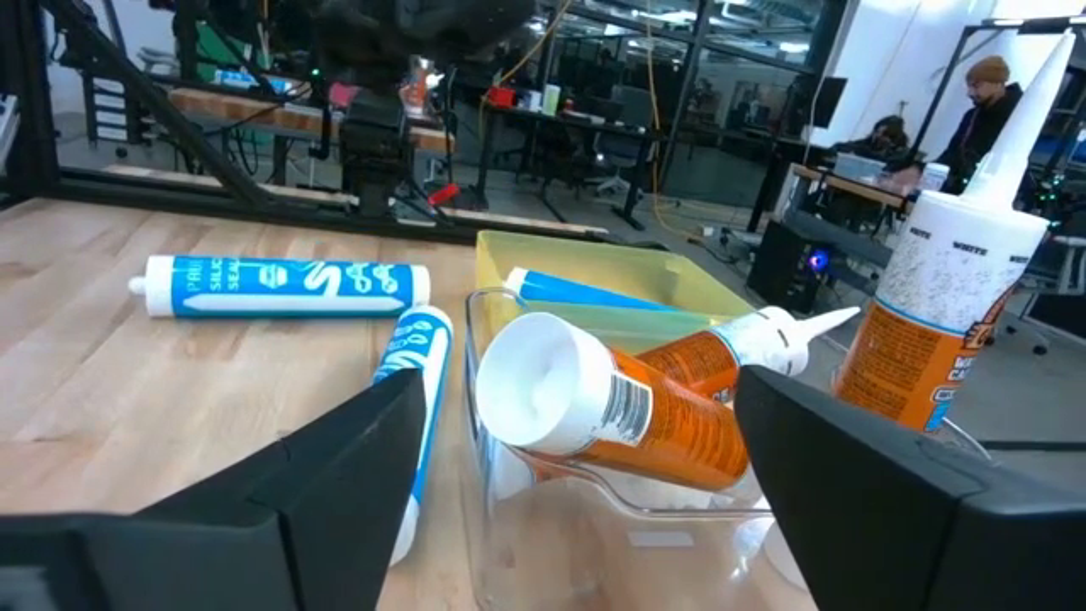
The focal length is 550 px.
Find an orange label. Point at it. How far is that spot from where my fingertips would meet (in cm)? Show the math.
Where the fingertips would meet: pixel (593, 393), depth: about 10.9 cm
Orange label: pixel (688, 452), depth: about 22.6 cm
Forward = object depth - fingertip depth = 22.6 - 10.9 = 11.7 cm
Right of the fingertips: about 5.0 cm
Down from the fingertips: about 4.4 cm
Distance = sqrt(forward^2 + right^2 + down^2) = sqrt(11.7^2 + 5.0^2 + 4.4^2) = 13.5 cm
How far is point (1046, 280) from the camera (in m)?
3.130
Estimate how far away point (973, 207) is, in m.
0.231
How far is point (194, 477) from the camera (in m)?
0.291
